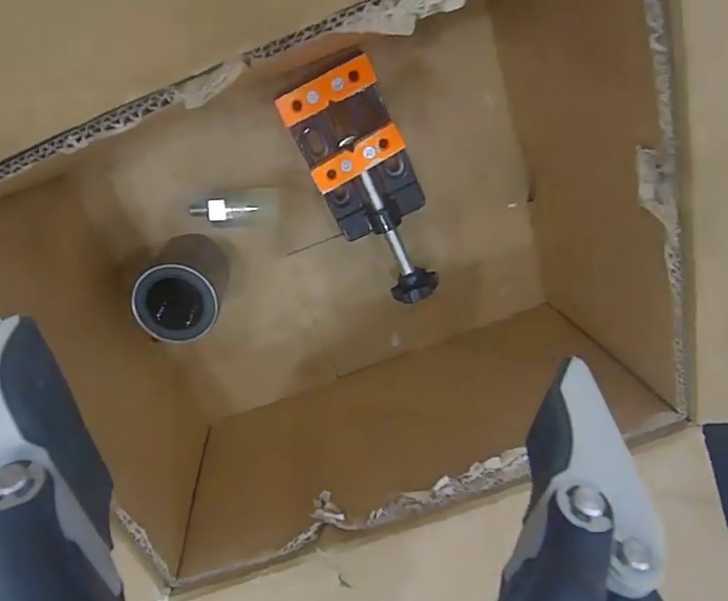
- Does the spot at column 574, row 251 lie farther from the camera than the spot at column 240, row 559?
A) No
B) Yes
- B
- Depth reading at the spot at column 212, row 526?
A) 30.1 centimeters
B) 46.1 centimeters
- A
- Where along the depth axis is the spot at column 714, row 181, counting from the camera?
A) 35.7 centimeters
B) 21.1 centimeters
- B
